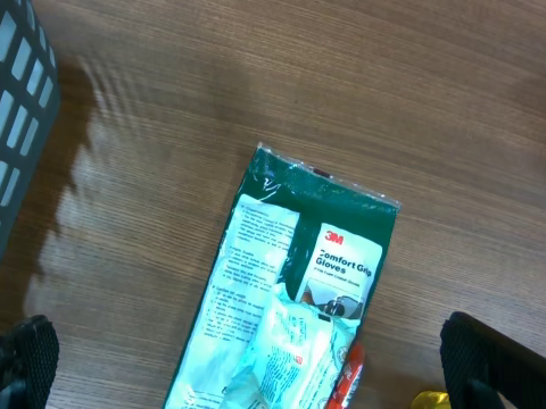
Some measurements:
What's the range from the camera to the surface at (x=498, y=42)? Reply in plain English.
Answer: From the viewpoint of this photo, the surface at (x=498, y=42) is 385mm away.
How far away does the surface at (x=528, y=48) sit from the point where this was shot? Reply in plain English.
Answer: The z-distance from the camera to the surface at (x=528, y=48) is 391mm.
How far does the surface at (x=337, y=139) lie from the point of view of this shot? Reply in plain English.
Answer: In this image, the depth of the surface at (x=337, y=139) is roughly 338mm.
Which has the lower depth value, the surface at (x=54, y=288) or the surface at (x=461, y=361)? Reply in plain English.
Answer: For the surface at (x=54, y=288) versus the surface at (x=461, y=361), closer to the camera is the surface at (x=461, y=361).
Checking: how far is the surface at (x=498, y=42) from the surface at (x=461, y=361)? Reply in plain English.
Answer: A string stretched from the surface at (x=498, y=42) to the surface at (x=461, y=361) would measure 404mm.
